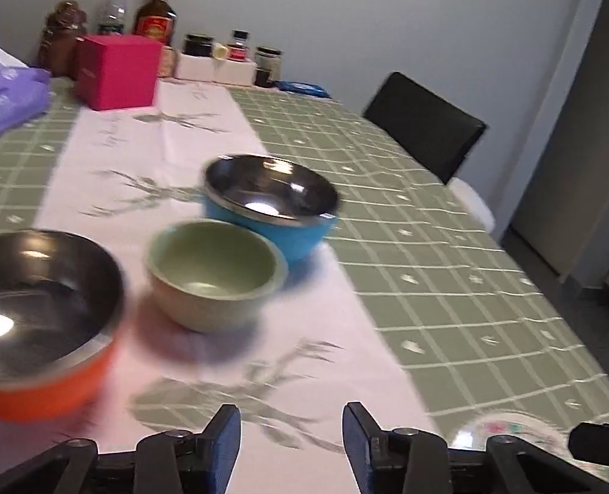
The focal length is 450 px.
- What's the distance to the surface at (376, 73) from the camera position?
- 125.9 centimetres
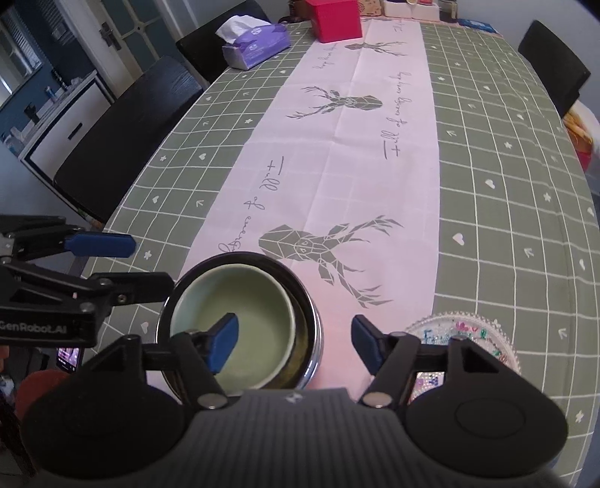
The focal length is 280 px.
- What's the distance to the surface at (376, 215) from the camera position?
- 32.6 centimetres
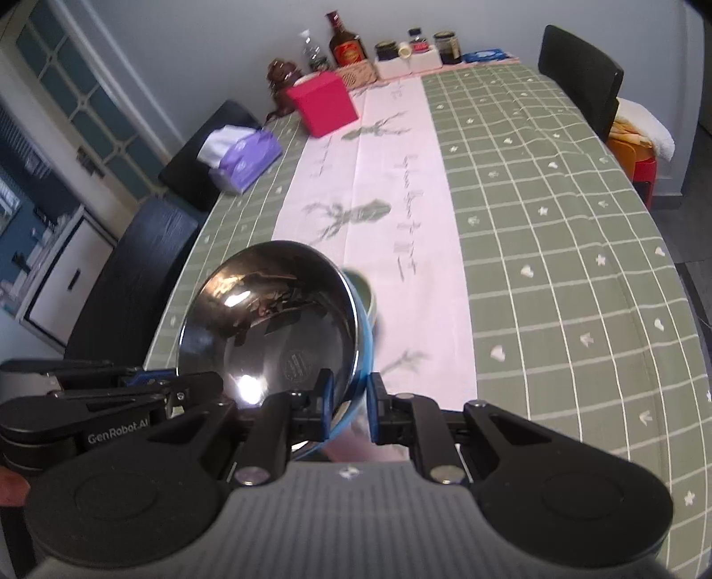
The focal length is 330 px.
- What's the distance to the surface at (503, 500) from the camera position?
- 4.6 centimetres
